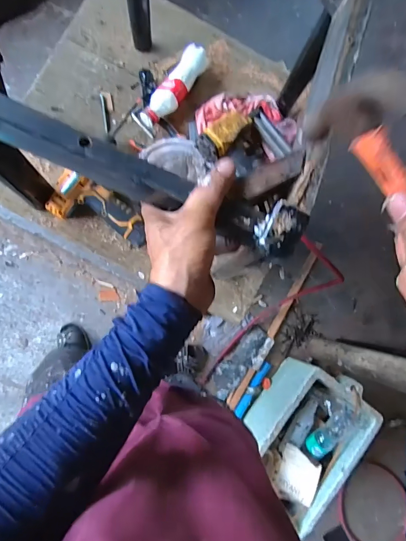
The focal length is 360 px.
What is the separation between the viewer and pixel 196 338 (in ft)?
4.067

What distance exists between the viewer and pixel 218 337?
4.089 ft

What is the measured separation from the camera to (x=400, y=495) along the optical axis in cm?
125.1

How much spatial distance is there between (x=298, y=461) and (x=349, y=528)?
478 millimetres

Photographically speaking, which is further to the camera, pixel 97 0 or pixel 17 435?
pixel 97 0

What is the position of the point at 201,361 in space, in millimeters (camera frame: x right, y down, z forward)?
(-4, 312, 1241)

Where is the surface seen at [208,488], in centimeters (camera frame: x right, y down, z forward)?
(0.5, 18.6, 30.8)

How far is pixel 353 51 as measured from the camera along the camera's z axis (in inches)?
14.52

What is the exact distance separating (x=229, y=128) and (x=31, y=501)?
0.655 m

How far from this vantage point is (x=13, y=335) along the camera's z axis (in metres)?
1.253

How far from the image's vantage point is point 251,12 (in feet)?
4.555

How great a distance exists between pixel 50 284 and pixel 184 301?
112.3 centimetres

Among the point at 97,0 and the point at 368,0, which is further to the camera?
the point at 97,0

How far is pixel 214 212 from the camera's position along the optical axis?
319 mm

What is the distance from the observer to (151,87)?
76.8 cm

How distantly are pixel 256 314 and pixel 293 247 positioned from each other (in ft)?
0.871

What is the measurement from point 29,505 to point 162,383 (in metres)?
0.303

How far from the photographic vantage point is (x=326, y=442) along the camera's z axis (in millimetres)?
1003

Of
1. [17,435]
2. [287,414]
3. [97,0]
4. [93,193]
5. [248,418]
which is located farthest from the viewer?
[248,418]

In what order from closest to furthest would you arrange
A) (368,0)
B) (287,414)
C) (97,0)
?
1. (368,0)
2. (97,0)
3. (287,414)

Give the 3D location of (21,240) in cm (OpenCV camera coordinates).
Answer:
(-63.3, -10.3, 128.3)

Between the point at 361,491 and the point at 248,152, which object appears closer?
the point at 248,152

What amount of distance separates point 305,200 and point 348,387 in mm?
809
